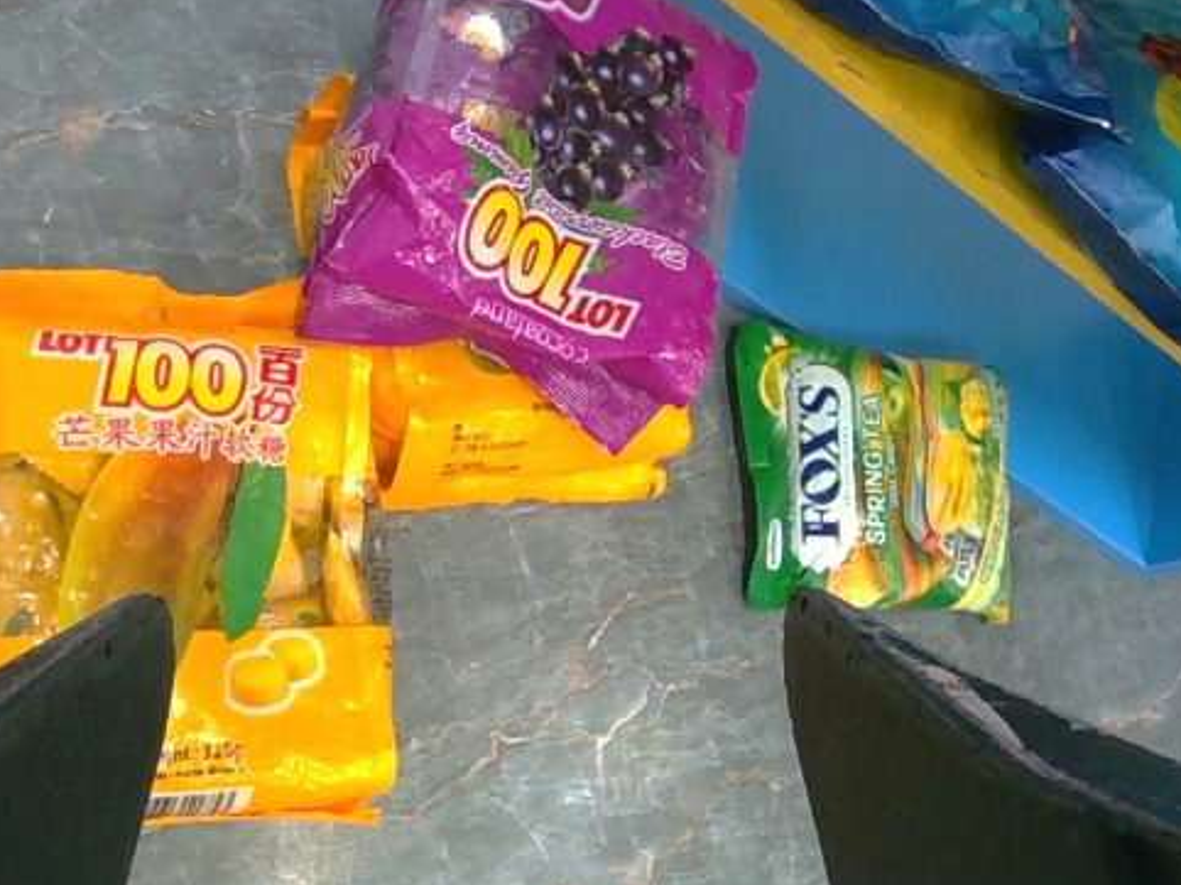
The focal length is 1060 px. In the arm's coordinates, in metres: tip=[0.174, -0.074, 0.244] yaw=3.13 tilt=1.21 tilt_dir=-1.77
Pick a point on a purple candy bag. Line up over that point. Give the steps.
Purple candy bag: at (537, 140)
Spot straight below the gripper: (207, 706)
Offset right in the image ≈ 0.080 m
Offset up in the image ≈ 0.174 m
Image right, in the arm's axes = (cos(yaw), sin(yaw)) = (cos(3.13), sin(3.13)) = (-1.000, 0.012)
Image up, in the arm's axes = (-sin(yaw), cos(yaw)) = (-0.012, -1.000)
Move = offset right × image right + offset up × image up = 0.080 × (-1.000, 0.012) + 0.174 × (-0.012, -1.000) = (-0.082, -0.173) m
Target = tip + move = (0.174, -0.074) + (-0.082, -0.173) = (0.092, -0.247) m
Length of the move = √((-0.082)² + (-0.173)²) = 0.191 m
Lined up before moving (within 0.02 m)? 0.191 ≥ 0.02, so no
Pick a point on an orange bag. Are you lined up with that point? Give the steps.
Orange bag: at (148, 420)
Spot straight below the gripper: (207, 706)
Offset right in the image ≈ -0.023 m
Offset up in the image ≈ 0.080 m
Image right, in the arm's axes = (cos(yaw), sin(yaw)) = (cos(3.13), sin(3.13)) = (-1.000, 0.012)
Image up, in the arm's axes = (-sin(yaw), cos(yaw)) = (-0.012, -1.000)
Move = offset right × image right + offset up × image up = -0.023 × (-1.000, 0.012) + 0.080 × (-0.012, -1.000) = (0.022, -0.080) m
Target = tip + move = (0.174, -0.074) + (0.022, -0.080) = (0.196, -0.154) m
Length of the move = √(0.022² + (-0.080)²) = 0.083 m
Lined up (within 0.02 m)? 0.083 ≥ 0.02, so no
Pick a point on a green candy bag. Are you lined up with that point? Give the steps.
Green candy bag: at (878, 427)
Spot straight below the gripper: (207, 706)
Offset right in the image ≈ 0.317 m
Offset up in the image ≈ 0.143 m
Image right, in the arm's axes = (cos(yaw), sin(yaw)) = (cos(3.13), sin(3.13)) = (-1.000, 0.012)
Image up, in the arm's axes = (-sin(yaw), cos(yaw)) = (-0.012, -1.000)
Move = offset right × image right + offset up × image up = 0.317 × (-1.000, 0.012) + 0.143 × (-0.012, -1.000) = (-0.319, -0.139) m
Target = tip + move = (0.174, -0.074) + (-0.319, -0.139) = (-0.145, -0.213) m
Length of the move = √((-0.319)² + (-0.139)²) = 0.348 m
Lined up (within 0.02 m)? 0.348 ≥ 0.02, so no
